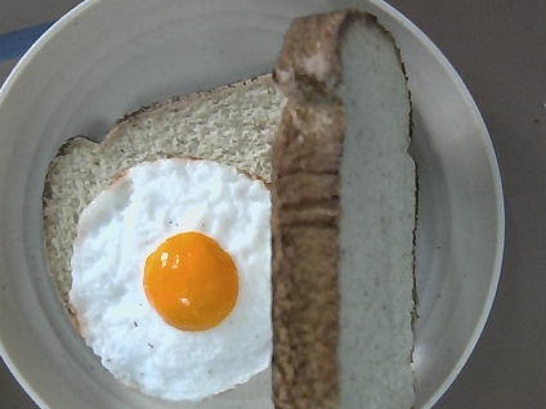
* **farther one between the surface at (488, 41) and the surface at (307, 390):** The surface at (488, 41)
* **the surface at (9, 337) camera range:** 22 centimetres
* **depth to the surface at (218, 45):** 24 centimetres
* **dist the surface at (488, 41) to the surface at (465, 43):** 1 centimetre
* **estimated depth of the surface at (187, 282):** 21 centimetres
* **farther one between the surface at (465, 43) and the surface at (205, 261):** The surface at (465, 43)
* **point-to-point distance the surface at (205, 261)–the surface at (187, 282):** 1 centimetre
